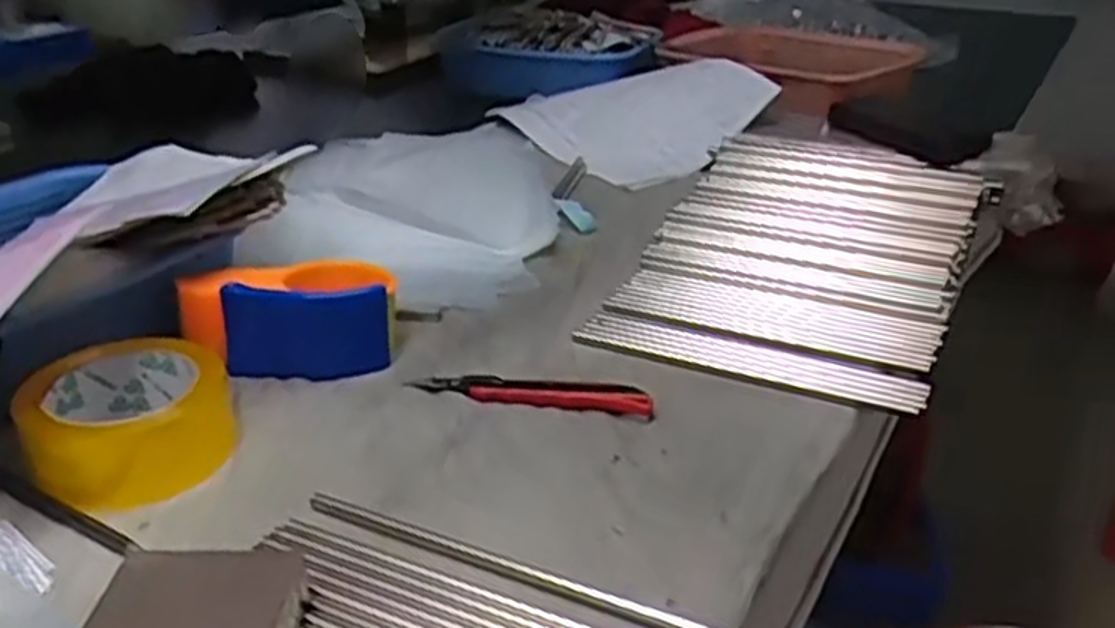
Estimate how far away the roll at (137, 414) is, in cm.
53.8
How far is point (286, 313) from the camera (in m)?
0.602
